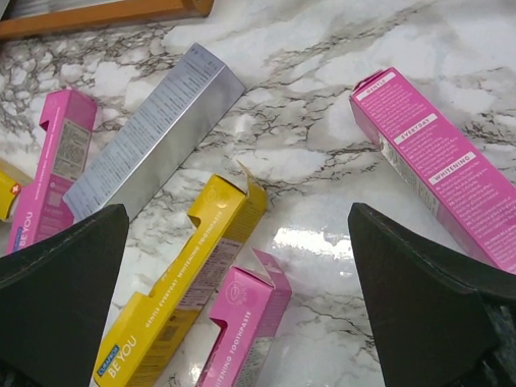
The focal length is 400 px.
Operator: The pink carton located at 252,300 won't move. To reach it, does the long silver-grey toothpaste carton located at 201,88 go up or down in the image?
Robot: down
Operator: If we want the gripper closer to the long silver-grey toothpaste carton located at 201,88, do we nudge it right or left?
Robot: left
